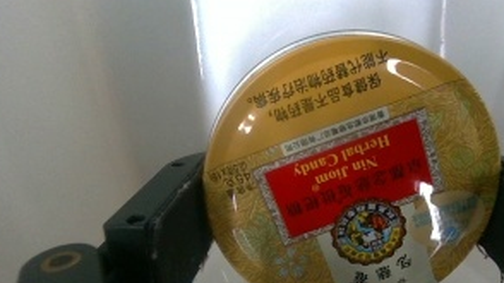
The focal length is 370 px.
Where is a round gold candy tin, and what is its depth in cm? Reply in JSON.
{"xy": [352, 163], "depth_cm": 7.9}
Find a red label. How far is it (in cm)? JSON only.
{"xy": [374, 167], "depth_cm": 7.9}
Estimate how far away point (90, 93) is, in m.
0.13
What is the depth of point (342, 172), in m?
0.08
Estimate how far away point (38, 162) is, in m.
0.14
